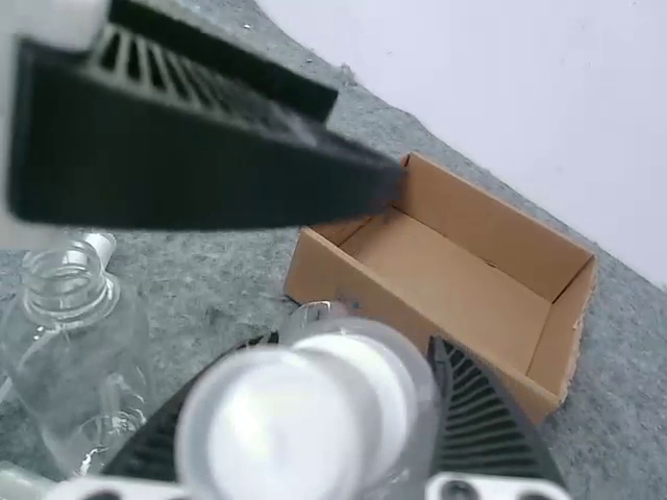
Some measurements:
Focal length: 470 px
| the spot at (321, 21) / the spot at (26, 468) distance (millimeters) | 529 |
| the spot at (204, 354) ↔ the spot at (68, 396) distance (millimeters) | 61 |
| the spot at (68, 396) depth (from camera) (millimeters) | 208 |
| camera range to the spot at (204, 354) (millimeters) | 238 |
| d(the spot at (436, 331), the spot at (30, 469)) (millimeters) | 180 |
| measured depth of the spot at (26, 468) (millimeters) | 184 |
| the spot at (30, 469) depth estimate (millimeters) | 184 |
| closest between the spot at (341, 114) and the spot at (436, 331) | spot at (436, 331) |
